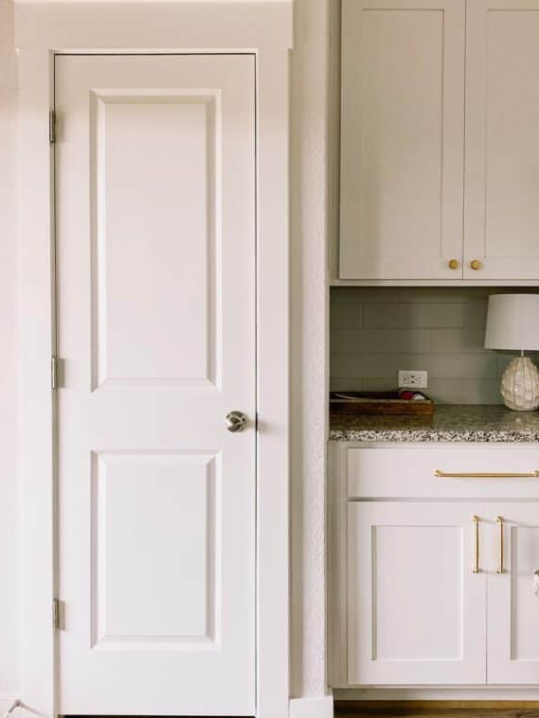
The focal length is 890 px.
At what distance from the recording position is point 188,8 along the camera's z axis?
2585 mm

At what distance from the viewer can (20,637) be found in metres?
2.67

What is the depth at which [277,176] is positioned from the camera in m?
2.60

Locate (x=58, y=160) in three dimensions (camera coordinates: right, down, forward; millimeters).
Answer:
(-618, -582, 2639)

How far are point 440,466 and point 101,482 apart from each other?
1027 mm

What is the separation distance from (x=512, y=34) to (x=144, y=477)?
6.12ft

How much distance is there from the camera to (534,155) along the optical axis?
2.96m

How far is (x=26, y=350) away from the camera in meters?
2.64

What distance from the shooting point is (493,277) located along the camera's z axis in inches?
117

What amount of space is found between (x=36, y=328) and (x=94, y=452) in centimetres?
40

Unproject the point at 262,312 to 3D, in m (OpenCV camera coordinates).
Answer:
(-0.02, -0.14, 2.60)

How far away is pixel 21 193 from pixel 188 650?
1.44 m

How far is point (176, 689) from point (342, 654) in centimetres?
51

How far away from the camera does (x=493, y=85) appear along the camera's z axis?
2957 mm

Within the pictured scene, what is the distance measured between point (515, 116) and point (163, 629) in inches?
78.6

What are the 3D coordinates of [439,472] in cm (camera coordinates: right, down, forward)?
(52, 35, 269)

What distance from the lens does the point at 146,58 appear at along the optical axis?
2.61 metres

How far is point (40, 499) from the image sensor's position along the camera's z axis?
2646 mm
